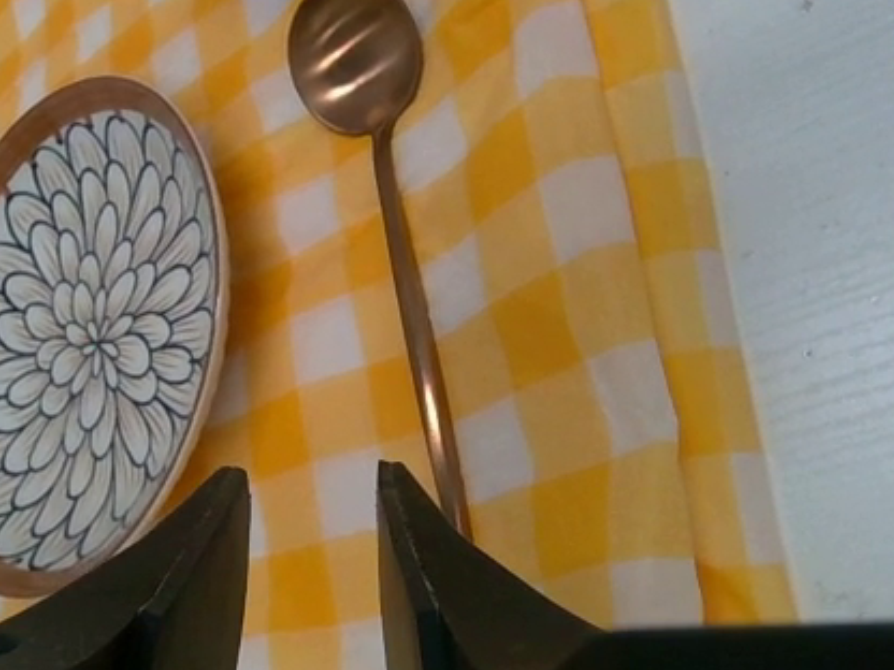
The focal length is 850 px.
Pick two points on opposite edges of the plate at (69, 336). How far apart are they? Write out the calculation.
Actual size ≈ 19.9 cm
Edge pixels: (6, 595), (134, 82)
Size in pixels = √((134 - 6)² + (595 - 82)²) = 529 px
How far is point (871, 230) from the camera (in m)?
0.190
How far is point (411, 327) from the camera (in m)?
0.256
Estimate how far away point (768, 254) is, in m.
0.203
